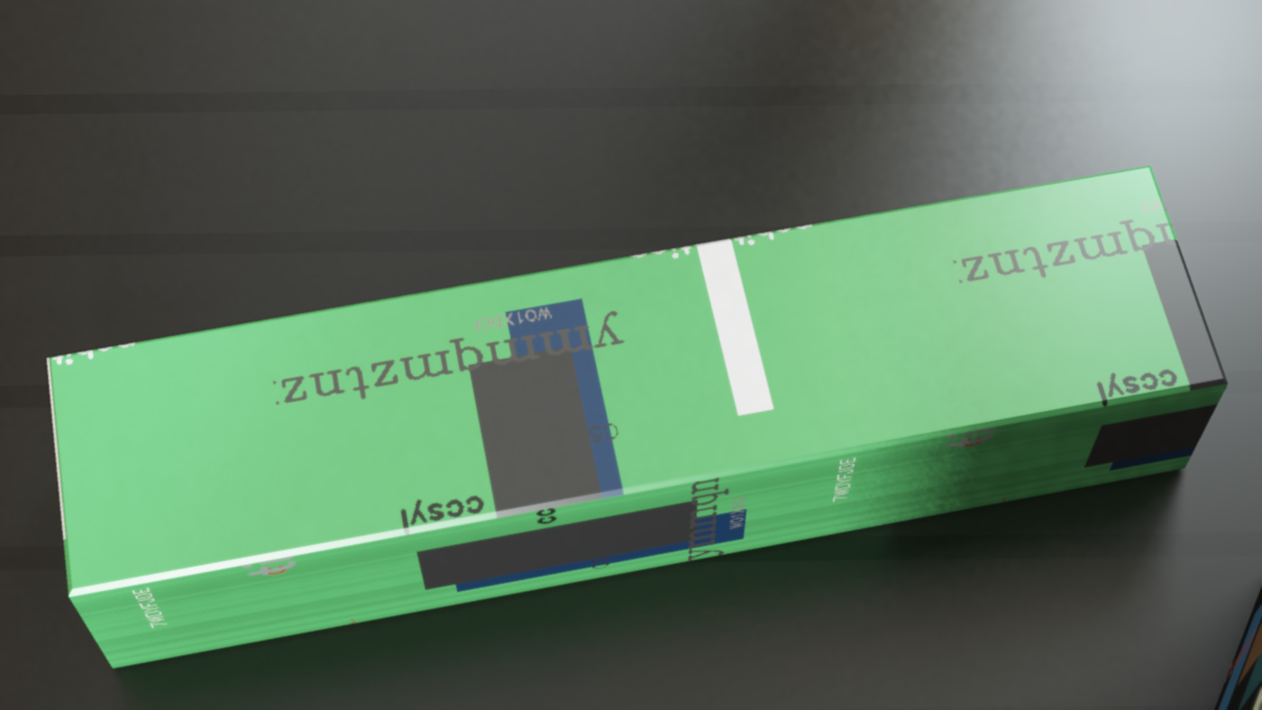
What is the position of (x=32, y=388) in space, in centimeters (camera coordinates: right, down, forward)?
(-11.2, 0.6, 43.0)

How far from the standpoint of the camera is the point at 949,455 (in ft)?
1.291

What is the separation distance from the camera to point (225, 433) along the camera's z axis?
38.5 cm

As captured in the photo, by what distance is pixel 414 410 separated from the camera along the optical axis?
0.387 meters

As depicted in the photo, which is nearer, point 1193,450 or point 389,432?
point 389,432

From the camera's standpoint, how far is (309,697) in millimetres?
402

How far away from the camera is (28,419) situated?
0.427 meters

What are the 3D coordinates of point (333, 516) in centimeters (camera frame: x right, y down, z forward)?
(-4.9, 2.7, 37.8)

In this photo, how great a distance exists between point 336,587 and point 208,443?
0.033 m

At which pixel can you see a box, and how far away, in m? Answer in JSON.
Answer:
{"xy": [626, 414], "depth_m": 0.387}

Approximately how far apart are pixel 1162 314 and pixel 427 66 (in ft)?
0.515

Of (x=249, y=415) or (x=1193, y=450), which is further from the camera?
(x=1193, y=450)

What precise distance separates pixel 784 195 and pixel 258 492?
12.6 centimetres

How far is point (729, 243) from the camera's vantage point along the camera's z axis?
0.402 metres

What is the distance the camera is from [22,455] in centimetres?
42.4

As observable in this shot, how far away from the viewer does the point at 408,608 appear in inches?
16.01

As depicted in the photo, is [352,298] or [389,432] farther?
[352,298]

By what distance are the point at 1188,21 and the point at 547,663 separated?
7.38 inches
